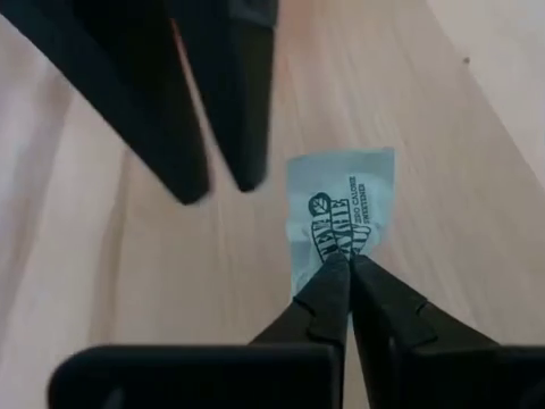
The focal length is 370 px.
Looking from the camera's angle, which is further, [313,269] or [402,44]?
[402,44]

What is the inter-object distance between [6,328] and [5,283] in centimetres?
2.3

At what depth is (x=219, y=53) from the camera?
7.0cm

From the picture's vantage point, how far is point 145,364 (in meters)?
0.037

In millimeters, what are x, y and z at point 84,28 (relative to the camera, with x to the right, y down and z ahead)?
(-37, -35, 77)

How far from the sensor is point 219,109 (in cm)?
7.6

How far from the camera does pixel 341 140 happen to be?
7.04 inches

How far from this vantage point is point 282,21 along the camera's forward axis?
0.800ft

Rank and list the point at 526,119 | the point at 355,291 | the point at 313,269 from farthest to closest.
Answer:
the point at 526,119 → the point at 313,269 → the point at 355,291

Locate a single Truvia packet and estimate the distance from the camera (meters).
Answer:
(343, 202), 0.113 meters

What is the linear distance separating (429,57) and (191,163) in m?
0.165

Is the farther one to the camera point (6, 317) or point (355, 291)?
point (6, 317)

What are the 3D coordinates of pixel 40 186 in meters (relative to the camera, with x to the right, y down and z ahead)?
(-0.123, -0.009, 0.210)

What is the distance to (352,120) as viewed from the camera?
0.604ft

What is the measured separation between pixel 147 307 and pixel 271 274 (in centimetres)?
5.3

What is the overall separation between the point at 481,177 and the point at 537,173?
2.3 cm

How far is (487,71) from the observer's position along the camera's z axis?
0.595 feet

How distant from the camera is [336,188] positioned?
114mm
